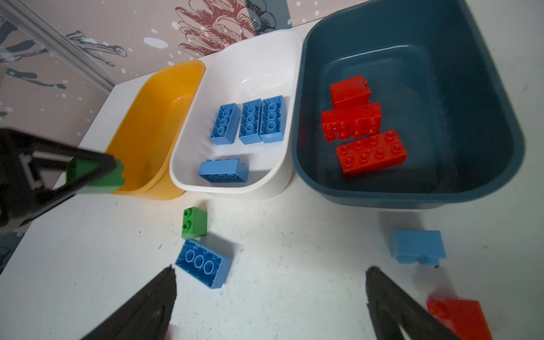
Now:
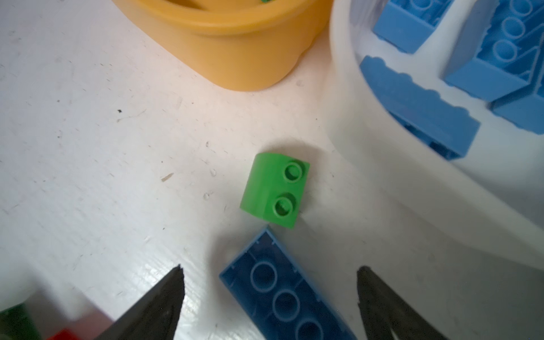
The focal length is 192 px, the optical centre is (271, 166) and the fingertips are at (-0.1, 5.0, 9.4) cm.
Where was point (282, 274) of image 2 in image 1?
[196, 251]
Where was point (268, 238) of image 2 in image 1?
[187, 241]
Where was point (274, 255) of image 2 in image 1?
[192, 246]
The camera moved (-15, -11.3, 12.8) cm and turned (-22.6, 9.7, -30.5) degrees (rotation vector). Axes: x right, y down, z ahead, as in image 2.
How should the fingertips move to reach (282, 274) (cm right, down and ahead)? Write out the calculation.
In image 1: (196, 251)
Lens distortion: small
Corrected for the turn = (196, 251) rotated by (22.6, -9.7, 30.5) degrees = (146, 118)
Disparity in y = 118 - 274 = -156 px
Pixels from centre = 118 - 166 = -48 px
Depth = (focal length × move down - pixels from centre × move ahead) / disparity = (192 × (-11.3) - (-48) × 12.8) / (-156) = (-2169.6 - (-614.4)) / (-156) = -1555.2 / (-156) = 10.0 cm
Right of the camera ≈ 0.6 cm
Down from the camera ≈ 5.3 cm
From the fingertips = (right, down, depth) - fingertips = (0.6, 5.3, 10.0) - (-0.1, 5.0, 9.4) = (0.7, 0.3, 0.6) cm
Between the fingers? yes
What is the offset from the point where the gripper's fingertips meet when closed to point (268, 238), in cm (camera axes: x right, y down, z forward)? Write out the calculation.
In image 1: (187, 241)
Lens distortion: small
Corrected for the turn = (187, 241) rotated by (22.6, -9.7, 30.5) degrees = (140, 104)
Disparity in y = 104 - 238 = -134 px
Pixels from centre = 104 - 166 = -62 px
Depth = (focal length × move down - pixels from centre × move ahead) / disparity = (192 × (-11.3) - (-62) × 12.8) / (-134) = (-2169.6 - (-793.6)) / (-134) = -1376 / (-134) = 10.3 cm
Right of the camera ≈ -0.2 cm
Down from the camera ≈ 3.6 cm
From the fingertips = (right, down, depth) - fingertips = (-0.2, 3.6, 10.3) - (-0.1, 5.0, 9.4) = (-0.1, -1.4, 0.9) cm
Between the fingers? maybe
